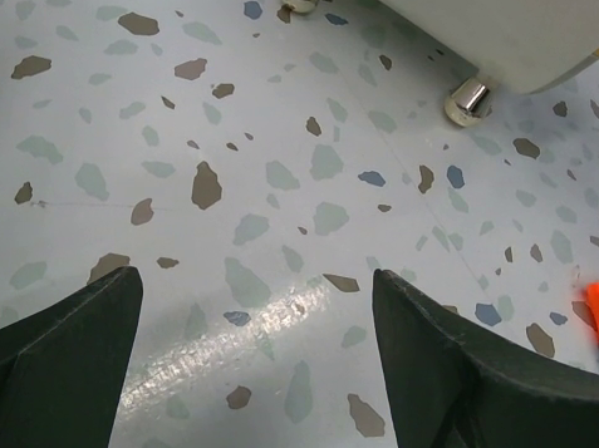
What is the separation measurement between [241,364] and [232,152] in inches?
4.01

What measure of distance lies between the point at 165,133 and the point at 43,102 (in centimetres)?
5.6

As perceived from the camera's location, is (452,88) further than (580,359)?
Yes

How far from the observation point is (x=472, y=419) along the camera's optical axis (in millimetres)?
78

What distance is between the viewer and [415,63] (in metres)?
0.321

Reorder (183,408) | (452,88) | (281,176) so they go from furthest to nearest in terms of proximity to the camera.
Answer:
(452,88)
(281,176)
(183,408)

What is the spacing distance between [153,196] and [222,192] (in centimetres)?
3.2

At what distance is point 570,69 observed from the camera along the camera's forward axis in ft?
0.728

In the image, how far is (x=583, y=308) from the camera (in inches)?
11.03

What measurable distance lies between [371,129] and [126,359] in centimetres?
19.4

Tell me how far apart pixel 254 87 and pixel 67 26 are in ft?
0.327

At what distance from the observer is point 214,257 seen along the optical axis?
216mm

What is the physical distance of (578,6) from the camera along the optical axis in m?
0.198

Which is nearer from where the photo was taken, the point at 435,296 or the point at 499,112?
the point at 435,296

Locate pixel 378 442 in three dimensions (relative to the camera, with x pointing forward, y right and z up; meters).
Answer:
(0.208, 0.033, -0.091)

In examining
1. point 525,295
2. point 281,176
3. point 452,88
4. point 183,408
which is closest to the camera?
point 183,408

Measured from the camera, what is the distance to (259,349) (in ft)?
0.677

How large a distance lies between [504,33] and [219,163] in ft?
0.489

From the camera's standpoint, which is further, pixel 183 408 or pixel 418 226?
pixel 418 226

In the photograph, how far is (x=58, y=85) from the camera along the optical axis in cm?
22.3

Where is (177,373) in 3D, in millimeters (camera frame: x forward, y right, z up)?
(191, -47, -58)

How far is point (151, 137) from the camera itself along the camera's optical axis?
0.752ft

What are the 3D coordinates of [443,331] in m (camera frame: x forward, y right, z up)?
(0.098, 0.028, -0.021)
